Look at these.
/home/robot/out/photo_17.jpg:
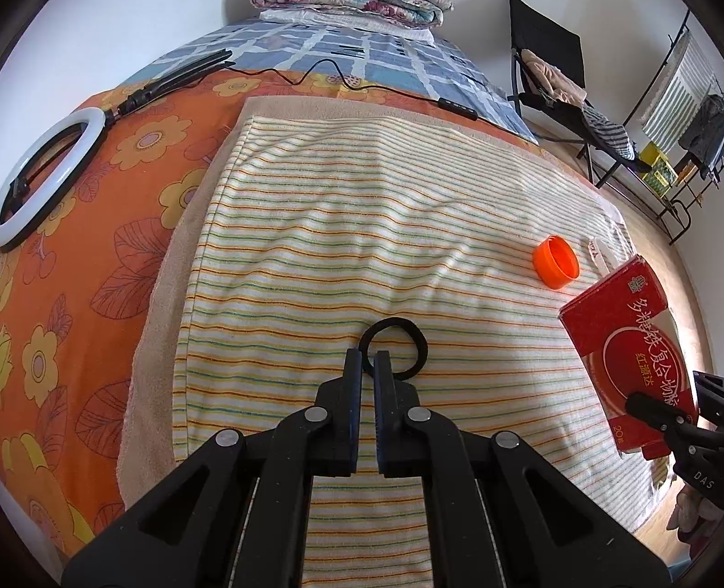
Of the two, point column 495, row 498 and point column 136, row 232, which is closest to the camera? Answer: Point column 495, row 498, it seems.
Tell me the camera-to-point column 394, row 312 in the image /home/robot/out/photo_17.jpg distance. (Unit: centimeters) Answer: That's 16.6 cm.
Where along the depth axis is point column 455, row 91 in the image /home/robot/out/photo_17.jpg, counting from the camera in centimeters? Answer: Estimated at 47.7 cm.
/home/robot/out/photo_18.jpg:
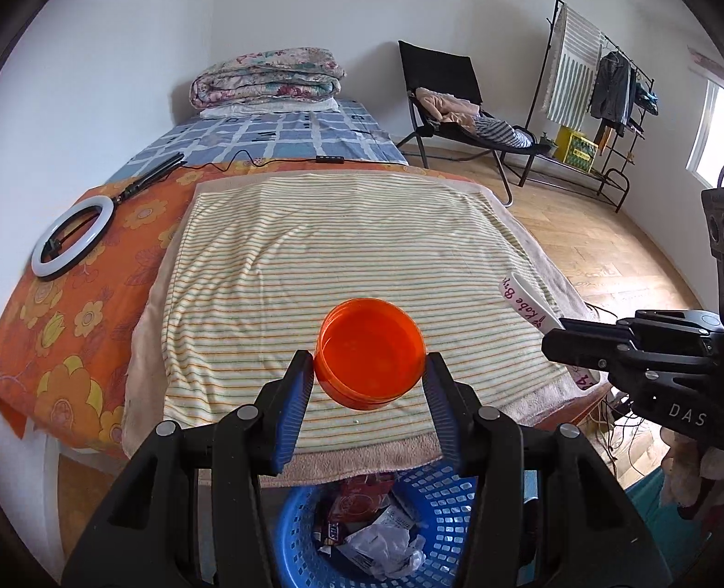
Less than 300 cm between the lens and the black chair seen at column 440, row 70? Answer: Yep.
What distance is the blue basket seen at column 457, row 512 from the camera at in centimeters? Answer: Its depth is about 29.4 cm.
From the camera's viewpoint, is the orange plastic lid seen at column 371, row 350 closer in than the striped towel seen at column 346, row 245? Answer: Yep.
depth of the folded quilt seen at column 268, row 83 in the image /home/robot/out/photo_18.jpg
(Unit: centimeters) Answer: 98.4 cm or so.
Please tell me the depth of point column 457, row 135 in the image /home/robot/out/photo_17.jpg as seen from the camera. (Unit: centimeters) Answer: About 27.2 cm.
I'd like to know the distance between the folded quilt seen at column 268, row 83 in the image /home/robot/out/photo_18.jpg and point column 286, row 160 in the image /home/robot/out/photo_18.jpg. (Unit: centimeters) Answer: Straight line: 78.8 cm.
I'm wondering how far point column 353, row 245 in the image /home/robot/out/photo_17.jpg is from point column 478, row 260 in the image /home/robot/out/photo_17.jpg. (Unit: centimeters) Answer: 9.5 cm or so.
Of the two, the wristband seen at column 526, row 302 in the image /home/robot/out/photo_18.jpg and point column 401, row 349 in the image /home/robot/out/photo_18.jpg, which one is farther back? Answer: the wristband seen at column 526, row 302 in the image /home/robot/out/photo_18.jpg
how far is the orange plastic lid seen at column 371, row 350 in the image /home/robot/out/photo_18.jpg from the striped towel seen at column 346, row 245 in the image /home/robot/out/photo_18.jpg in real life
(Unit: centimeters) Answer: Somewhere around 28.5 cm.
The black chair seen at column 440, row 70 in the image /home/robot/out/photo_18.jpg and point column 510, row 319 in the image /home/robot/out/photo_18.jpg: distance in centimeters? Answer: 170.4 cm
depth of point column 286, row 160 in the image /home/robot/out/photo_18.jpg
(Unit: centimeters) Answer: Estimated at 60.5 cm.
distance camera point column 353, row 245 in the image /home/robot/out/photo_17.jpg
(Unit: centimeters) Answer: 18.1 cm or so.
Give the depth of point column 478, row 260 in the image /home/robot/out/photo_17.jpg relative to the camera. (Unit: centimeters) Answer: That's 20.1 cm.
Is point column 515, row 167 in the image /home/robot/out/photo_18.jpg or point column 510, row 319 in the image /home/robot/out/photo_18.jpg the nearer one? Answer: That's point column 510, row 319 in the image /home/robot/out/photo_18.jpg.
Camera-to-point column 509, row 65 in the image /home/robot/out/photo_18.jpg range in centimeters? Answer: It's about 131.8 cm away.
